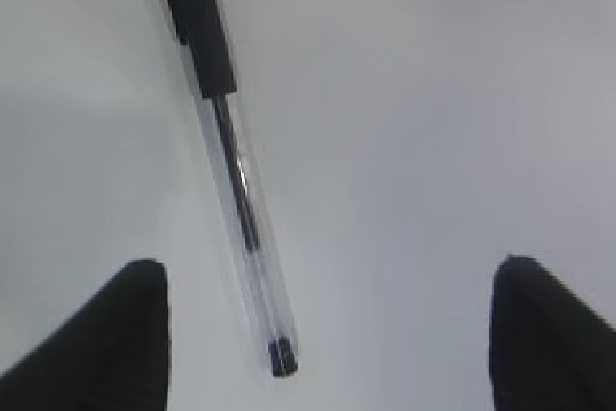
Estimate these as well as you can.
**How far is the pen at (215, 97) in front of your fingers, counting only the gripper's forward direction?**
10.6 cm

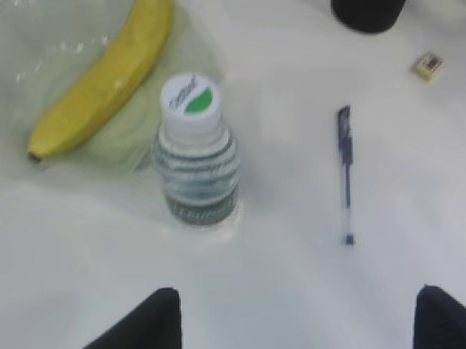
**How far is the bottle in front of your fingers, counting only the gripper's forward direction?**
16.4 cm

